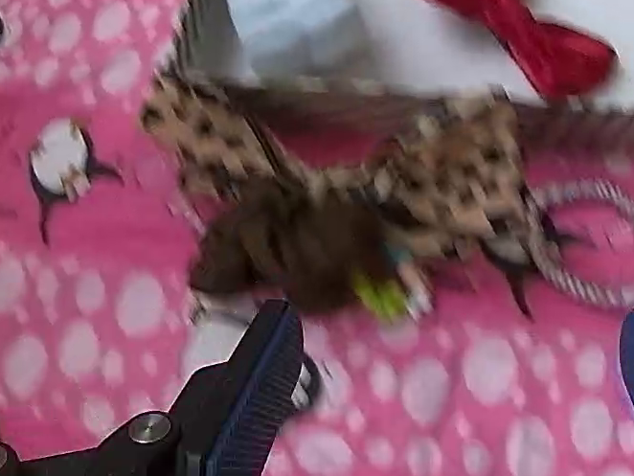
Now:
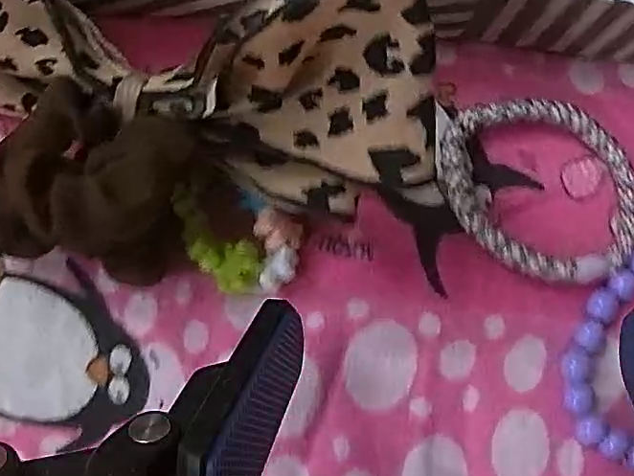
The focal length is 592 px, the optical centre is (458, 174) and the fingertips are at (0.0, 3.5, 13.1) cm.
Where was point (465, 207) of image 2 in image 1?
[541, 256]
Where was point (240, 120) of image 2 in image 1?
[400, 202]
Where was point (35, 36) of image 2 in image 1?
[237, 143]
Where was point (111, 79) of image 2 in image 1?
[300, 175]
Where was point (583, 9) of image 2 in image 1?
[613, 118]
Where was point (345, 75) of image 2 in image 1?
[470, 170]
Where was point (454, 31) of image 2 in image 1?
[526, 138]
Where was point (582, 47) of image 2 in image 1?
[614, 142]
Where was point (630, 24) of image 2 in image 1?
out of view
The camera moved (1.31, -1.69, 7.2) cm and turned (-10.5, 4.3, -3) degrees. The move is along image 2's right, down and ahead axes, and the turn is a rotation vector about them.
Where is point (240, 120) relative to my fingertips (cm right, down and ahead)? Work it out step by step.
Same point in image 1: (400, 202)
Lens distortion: too large to triangulate
Depth ~ 12.5 cm
Right of the camera ~ -4.8 cm
Down from the camera ~ -1.2 cm
Offset = (right, down, depth) - fingertips = (-4.8, -1.2, 12.5) - (0.0, 3.5, 13.1) = (-4.8, -4.7, -0.6) cm
Is that point where the fingertips would close? no
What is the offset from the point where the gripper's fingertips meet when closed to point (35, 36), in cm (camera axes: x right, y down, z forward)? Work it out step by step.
Same point in image 1: (237, 143)
Lens distortion: too large to triangulate
Depth ~ 11.5 cm
Right of the camera ~ -10.4 cm
Down from the camera ~ -3.4 cm
Offset = (right, down, depth) - fingertips = (-10.4, -3.4, 11.5) - (0.0, 3.5, 13.1) = (-10.4, -6.9, -1.6) cm
Is that point where the fingertips would close? no
